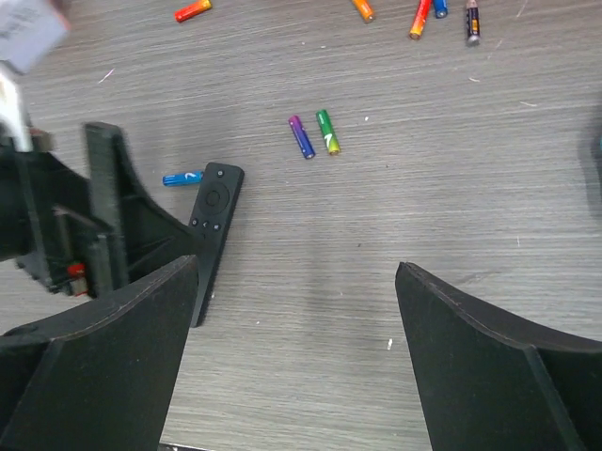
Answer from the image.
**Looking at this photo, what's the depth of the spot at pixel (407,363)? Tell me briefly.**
28.0 centimeters, roughly.

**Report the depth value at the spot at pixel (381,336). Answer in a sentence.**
That's 28.8 centimeters.

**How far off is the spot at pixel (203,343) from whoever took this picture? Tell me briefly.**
Somewhere near 32.4 centimeters.

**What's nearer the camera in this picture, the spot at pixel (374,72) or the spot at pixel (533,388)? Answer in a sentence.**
The spot at pixel (533,388) is in front.

